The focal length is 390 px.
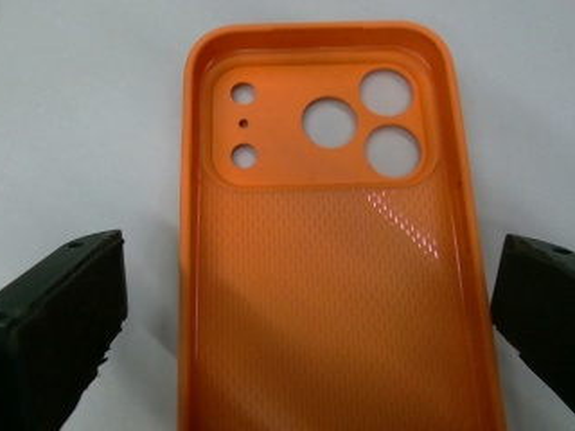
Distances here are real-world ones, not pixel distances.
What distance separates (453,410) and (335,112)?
85mm

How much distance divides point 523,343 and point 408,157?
0.180ft

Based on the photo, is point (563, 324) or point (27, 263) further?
point (27, 263)

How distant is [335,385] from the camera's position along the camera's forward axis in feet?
0.32

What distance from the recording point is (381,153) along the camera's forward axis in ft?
0.37

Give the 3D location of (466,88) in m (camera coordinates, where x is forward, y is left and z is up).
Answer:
(0.117, -0.053, 0.037)

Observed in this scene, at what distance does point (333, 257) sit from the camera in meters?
0.10

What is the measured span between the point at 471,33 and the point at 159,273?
117mm

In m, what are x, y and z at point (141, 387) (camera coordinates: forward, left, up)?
(0.097, 0.037, -0.044)

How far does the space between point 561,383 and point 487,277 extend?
0.115ft

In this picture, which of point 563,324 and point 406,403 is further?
point 406,403

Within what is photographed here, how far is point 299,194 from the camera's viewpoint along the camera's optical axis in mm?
109

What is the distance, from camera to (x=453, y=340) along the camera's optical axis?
0.332ft

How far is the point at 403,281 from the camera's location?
0.342 ft

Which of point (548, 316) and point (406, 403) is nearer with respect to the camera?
point (548, 316)

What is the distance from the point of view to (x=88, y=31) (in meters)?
0.12

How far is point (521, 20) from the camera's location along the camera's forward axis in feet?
0.40
